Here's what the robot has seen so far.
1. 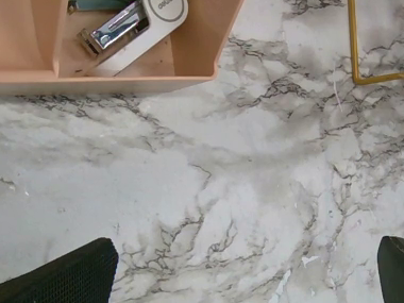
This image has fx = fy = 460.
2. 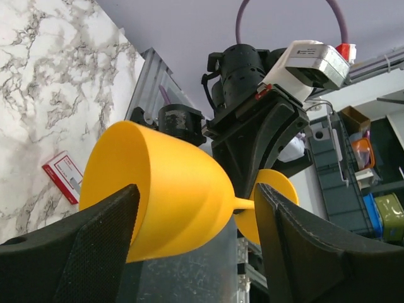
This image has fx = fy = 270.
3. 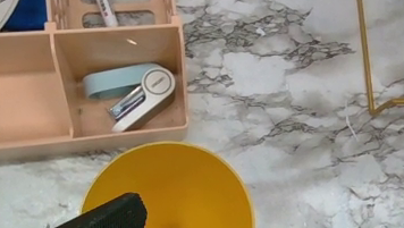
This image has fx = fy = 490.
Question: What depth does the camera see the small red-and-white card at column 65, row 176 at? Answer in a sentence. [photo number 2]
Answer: The small red-and-white card at column 65, row 176 has a depth from the camera of 37.8 cm.

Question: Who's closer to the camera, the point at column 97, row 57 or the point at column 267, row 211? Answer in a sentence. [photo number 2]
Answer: Weighing the point at column 97, row 57 against the point at column 267, row 211 for camera distance, the nearer is the point at column 267, row 211.

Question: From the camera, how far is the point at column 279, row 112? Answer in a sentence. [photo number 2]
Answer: The point at column 279, row 112 lies at roughly 26.4 cm from the camera.

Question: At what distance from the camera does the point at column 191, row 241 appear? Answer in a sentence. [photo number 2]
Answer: The point at column 191, row 241 lies at roughly 17.1 cm from the camera.

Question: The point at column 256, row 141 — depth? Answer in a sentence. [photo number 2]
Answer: The depth of the point at column 256, row 141 is 27.4 cm.

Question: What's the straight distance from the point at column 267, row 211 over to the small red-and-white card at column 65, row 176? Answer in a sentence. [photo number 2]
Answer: The small red-and-white card at column 65, row 176 lies at a distance from the point at column 267, row 211 of about 34.1 cm.

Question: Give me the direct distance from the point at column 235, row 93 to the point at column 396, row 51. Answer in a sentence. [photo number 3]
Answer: The point at column 235, row 93 and the point at column 396, row 51 are 16.8 cm apart.

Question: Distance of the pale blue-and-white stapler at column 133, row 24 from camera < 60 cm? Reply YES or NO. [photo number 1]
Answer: YES.

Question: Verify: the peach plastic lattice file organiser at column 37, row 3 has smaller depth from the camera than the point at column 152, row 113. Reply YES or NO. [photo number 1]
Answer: YES.

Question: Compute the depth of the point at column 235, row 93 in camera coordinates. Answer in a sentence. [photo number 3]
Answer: The point at column 235, row 93 appears at a camera distance of 43.9 cm.

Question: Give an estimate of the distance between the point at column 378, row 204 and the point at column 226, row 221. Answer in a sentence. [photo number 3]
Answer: The point at column 378, row 204 and the point at column 226, row 221 sit about 19.4 cm from each other.

